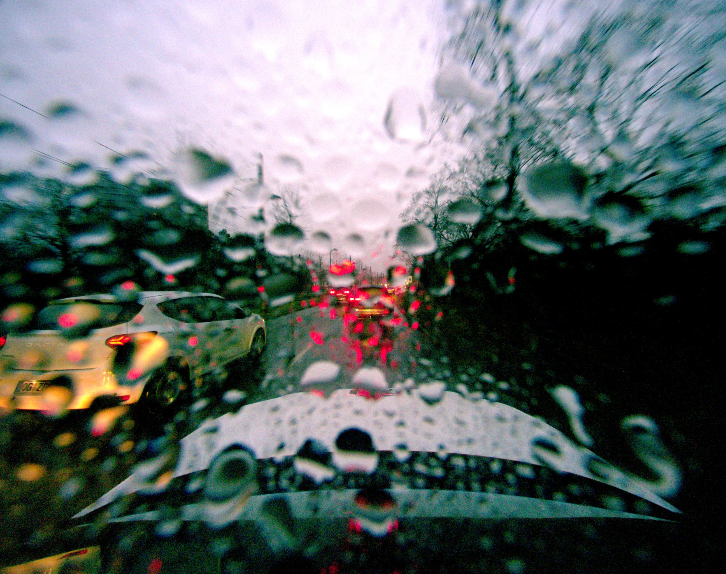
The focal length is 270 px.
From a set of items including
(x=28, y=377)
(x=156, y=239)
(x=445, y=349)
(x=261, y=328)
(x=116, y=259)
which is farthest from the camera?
(x=116, y=259)

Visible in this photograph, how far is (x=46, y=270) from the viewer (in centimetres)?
2674

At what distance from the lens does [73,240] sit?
23628 millimetres

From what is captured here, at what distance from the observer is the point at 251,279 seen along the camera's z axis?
7071cm

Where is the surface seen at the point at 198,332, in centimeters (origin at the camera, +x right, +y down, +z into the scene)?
(-248, 67, 397)

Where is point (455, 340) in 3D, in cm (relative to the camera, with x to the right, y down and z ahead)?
(211, 131, 652)

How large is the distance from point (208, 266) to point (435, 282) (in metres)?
24.7

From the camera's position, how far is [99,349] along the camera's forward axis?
261cm

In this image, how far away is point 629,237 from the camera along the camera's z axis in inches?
359

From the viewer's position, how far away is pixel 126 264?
35.6 metres

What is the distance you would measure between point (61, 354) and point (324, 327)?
303 inches

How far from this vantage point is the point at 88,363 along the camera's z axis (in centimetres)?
253

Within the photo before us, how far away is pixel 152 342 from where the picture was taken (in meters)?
3.17

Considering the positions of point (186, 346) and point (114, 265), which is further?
point (114, 265)

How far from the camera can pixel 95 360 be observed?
2588mm

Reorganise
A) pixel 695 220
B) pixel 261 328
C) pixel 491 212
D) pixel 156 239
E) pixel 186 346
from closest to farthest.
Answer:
pixel 186 346 < pixel 261 328 < pixel 491 212 < pixel 695 220 < pixel 156 239

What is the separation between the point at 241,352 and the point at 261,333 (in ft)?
1.83

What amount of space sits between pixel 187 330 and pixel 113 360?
110 centimetres

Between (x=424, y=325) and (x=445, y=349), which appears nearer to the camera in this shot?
(x=445, y=349)

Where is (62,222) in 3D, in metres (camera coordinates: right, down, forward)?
(-22.93, -4.65, 20.39)

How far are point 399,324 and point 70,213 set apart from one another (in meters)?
27.3

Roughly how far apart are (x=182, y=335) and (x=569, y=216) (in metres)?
11.8

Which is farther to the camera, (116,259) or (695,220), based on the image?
(116,259)
